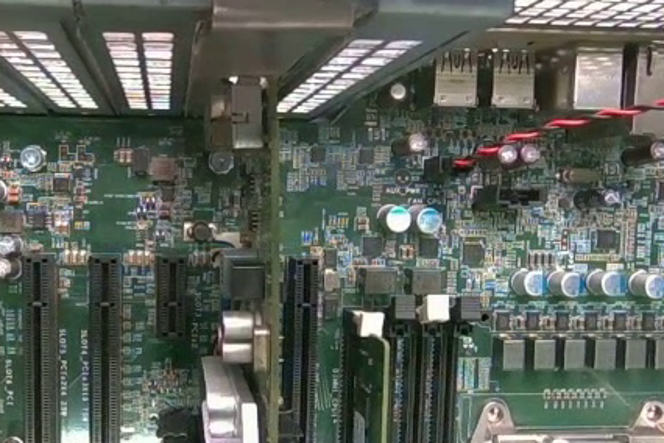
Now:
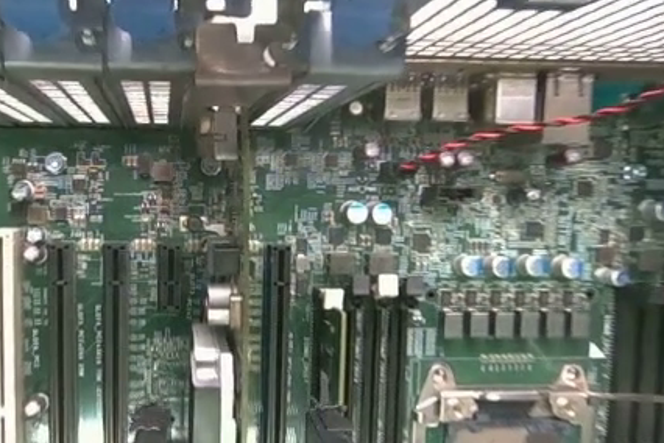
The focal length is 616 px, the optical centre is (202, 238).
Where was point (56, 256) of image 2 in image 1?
[33, 271]
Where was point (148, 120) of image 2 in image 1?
[145, 105]
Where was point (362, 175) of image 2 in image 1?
[403, 174]
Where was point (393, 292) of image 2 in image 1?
[444, 316]
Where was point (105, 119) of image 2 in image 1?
[91, 102]
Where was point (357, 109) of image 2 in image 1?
[400, 94]
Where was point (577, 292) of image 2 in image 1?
[659, 314]
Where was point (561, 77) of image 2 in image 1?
[656, 51]
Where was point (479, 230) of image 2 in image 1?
[542, 240]
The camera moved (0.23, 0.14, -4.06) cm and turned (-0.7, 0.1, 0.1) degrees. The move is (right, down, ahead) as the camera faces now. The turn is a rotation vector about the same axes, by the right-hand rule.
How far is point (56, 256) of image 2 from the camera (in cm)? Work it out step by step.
Same point in image 1: (33, 271)
Lens distortion: small
Without the rotation = (33, 271) rotated by (0.7, -0.1, -0.1) degrees = (32, 264)
Parallax in x = 32 − 56 = -24 px
Pixels from centre = 32 − 202 = -170 px
Depth = (focal length × move right − pixels from centre × move ahead) / parallax = (616 × 0.23 − (-170) × (-4.06)) / (-24) = (141.68 − 690.2) / (-24) = -548.52 / (-24) = 22.9 cm
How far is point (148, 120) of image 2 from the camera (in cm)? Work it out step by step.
Same point in image 1: (145, 105)
Lens distortion: small
Without the rotation = (145, 105) rotated by (0.7, -0.1, -0.1) degrees = (144, 97)
Parallax in y = 97 − 120 = -23 px
Pixels from centre = 97 − 238 = -141 px
Depth = (focal length × move down − pixels from centre × move ahead) / parallax = (616 × 0.14 − (-141) × (-4.06)) / (-23) = (86.24 − 572.46) / (-23) = -486.22 / (-23) = 21.1 cm
